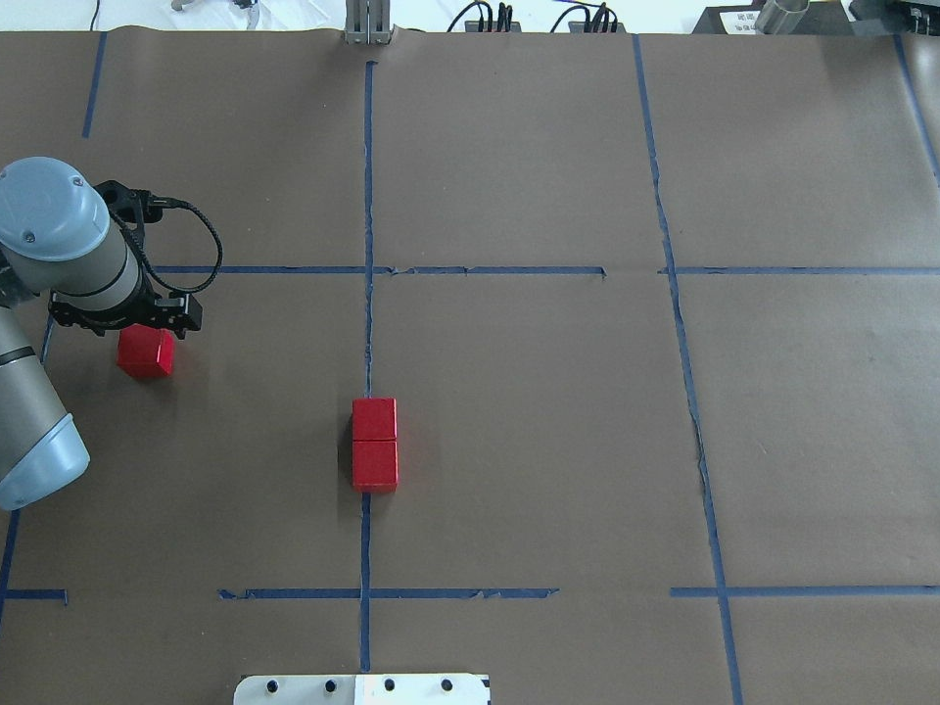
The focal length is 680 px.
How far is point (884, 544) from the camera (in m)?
0.783
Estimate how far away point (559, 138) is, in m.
0.975
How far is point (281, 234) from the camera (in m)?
0.917
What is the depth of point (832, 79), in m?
1.023
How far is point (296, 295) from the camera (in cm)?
88.8
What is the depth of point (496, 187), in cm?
94.4
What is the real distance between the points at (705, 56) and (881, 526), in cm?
69.4
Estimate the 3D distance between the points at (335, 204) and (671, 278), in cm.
45.6
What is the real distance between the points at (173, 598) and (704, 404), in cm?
65.9
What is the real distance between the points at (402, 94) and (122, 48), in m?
0.422
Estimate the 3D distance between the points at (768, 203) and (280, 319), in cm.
68.2
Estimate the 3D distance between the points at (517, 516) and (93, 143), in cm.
76.5
